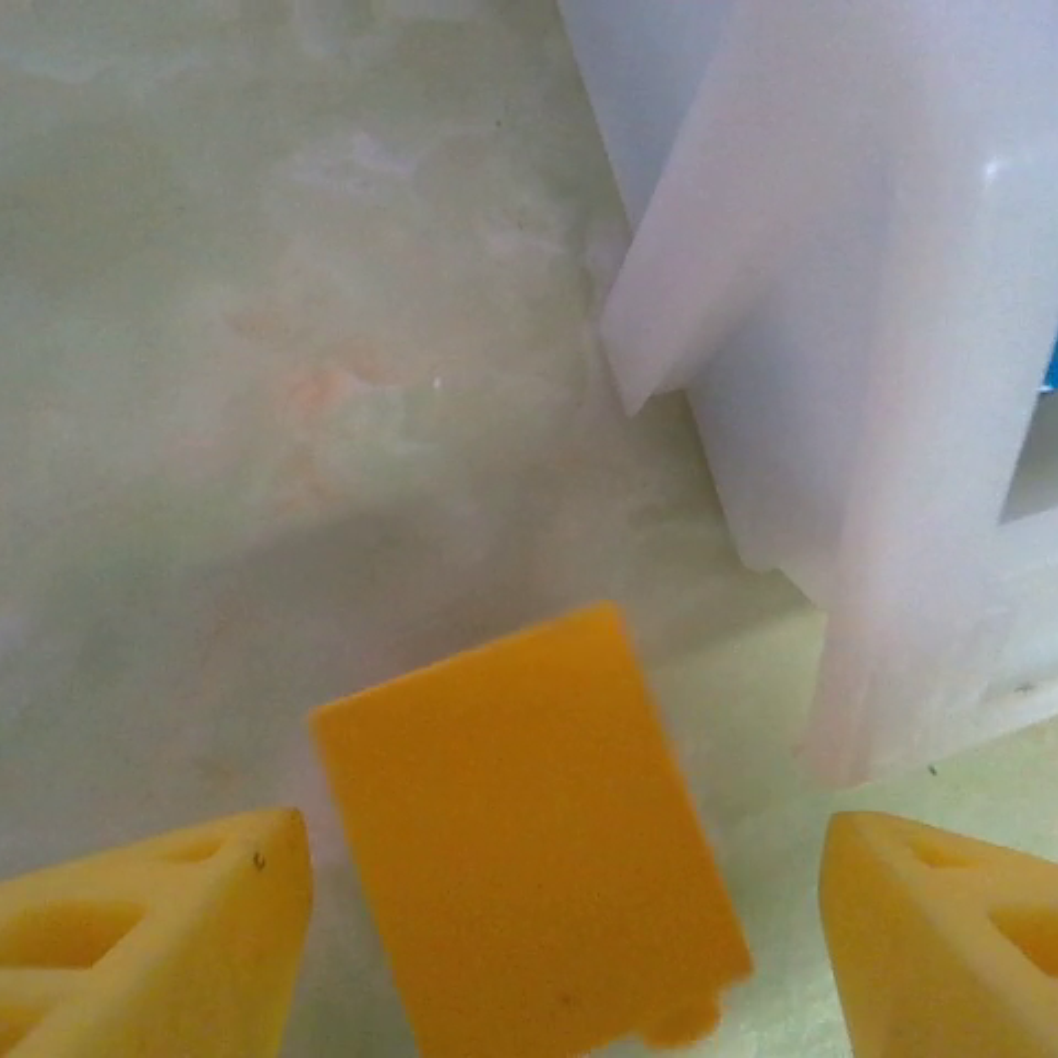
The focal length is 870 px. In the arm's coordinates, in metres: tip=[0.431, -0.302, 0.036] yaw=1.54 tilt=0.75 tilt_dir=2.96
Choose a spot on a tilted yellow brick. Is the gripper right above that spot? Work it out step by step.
Tilted yellow brick: pixel (521, 860)
Where the gripper would land: (565, 799)
Offset right in the picture ≈ -0.006 m
Offset up in the picture ≈ -0.004 m
Picture right, in the arm's axes = (cos(yaw), sin(yaw)) = (cos(1.54), sin(1.54)) = (0.031, 1.000)
Picture up, in the arm's axes = (-sin(yaw), cos(yaw)) = (-1.000, 0.031)
Move = offset right × picture right + offset up × picture up = -0.006 × (0.031, 1.000) + (-0.004) × (-1.000, 0.031) = (0.004, -0.006) m
Target = tip + move = (0.431, -0.302) + (0.004, -0.006) = (0.435, -0.308) m
Distance to move = √(0.004² + (-0.006)²) = 0.007 m
Lined up (within 0.02 m)? 0.007 < 0.02, so yes
